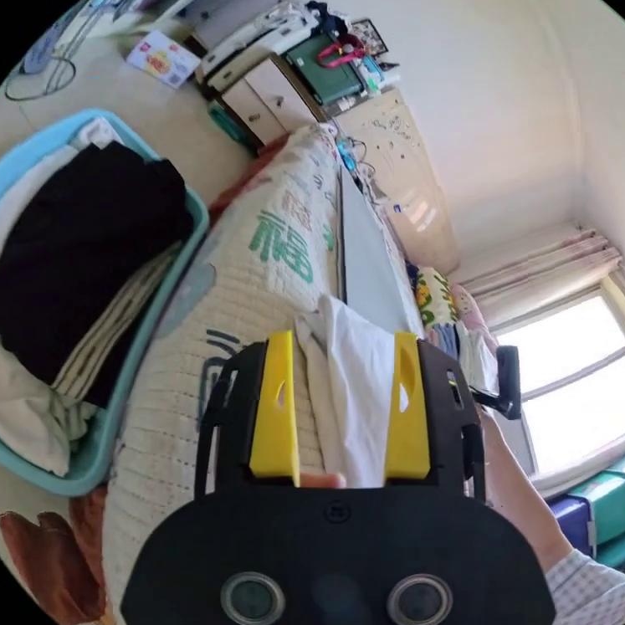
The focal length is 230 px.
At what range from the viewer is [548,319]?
6.293 ft

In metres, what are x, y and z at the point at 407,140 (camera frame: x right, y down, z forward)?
(0.839, -1.675, 1.785)

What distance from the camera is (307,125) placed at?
1.291 m

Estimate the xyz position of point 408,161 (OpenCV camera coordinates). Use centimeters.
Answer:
(90.1, -152.9, 193.5)

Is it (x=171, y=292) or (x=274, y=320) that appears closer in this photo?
(x=274, y=320)

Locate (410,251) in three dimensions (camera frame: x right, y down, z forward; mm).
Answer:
(1199, -779, 2703)

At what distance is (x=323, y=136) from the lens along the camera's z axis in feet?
3.838

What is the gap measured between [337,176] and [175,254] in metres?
0.852

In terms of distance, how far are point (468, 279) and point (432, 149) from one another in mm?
1669

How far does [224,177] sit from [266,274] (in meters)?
1.270

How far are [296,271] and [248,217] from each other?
0.369 feet

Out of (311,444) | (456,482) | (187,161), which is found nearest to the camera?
(456,482)

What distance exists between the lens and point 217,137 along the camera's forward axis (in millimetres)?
1264

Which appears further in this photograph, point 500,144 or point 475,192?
point 475,192

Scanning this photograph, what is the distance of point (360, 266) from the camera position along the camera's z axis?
0.579m

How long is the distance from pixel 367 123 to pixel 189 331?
92.47 inches

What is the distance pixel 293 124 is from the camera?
131.0 cm

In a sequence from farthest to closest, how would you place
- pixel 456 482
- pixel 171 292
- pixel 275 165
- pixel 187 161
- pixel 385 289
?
pixel 187 161 → pixel 385 289 → pixel 275 165 → pixel 171 292 → pixel 456 482

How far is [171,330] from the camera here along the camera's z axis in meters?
0.193

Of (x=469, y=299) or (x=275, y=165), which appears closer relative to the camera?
(x=275, y=165)

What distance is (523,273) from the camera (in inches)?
80.47

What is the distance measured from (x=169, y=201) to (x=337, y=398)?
18.98 inches

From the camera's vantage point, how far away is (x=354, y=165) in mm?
1503
